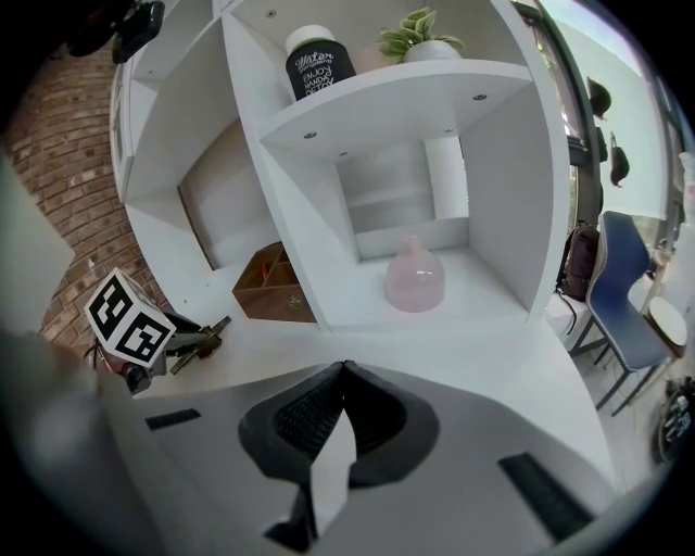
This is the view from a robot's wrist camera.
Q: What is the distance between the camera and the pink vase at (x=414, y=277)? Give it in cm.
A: 17.6 cm
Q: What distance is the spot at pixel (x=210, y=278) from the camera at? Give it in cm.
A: 60.1 cm
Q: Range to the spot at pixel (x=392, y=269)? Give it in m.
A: 0.195 m
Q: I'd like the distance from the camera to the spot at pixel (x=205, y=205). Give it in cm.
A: 54.8 cm
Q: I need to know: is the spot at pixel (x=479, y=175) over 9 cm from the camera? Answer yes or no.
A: yes
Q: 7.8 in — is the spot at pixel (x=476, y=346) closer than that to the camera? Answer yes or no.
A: yes
